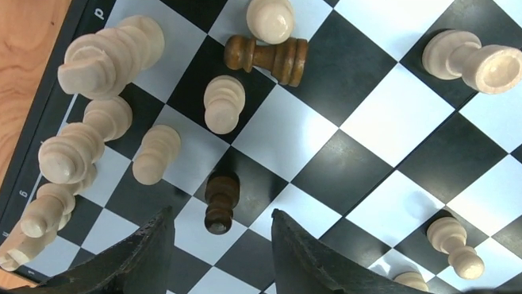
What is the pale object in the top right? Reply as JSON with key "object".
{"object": "white chess piece"}

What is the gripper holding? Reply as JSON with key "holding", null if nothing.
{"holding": null}

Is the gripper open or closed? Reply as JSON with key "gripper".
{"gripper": "open"}

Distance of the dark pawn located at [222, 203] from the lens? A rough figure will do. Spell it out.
one hundred forty millimetres

